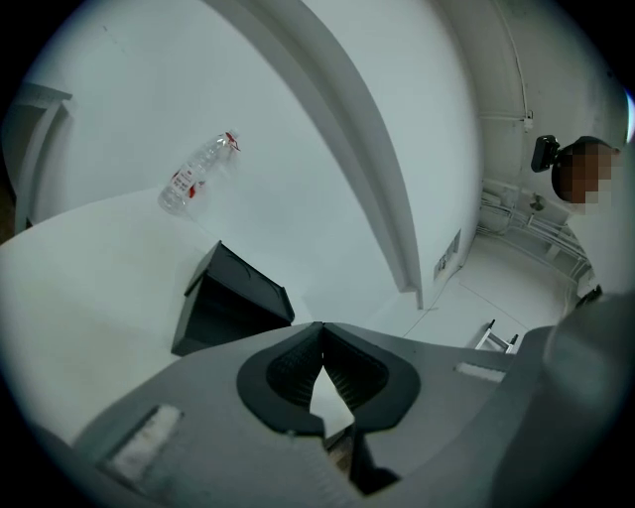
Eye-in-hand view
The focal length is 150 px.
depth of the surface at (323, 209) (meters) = 0.61
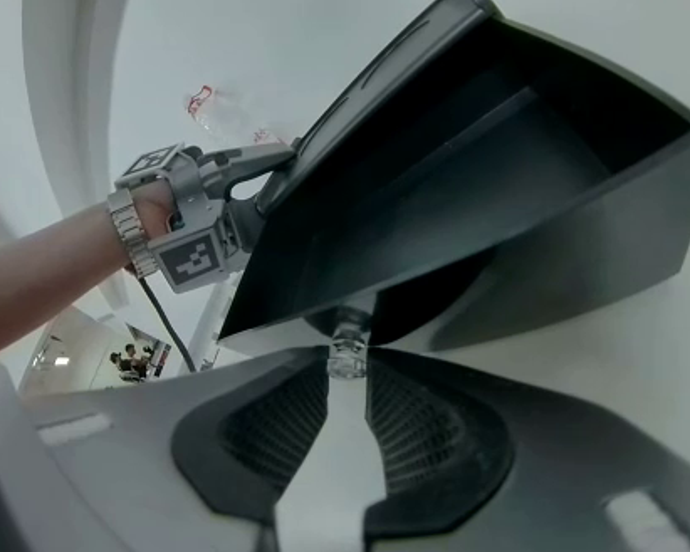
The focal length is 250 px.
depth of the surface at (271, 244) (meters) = 0.23
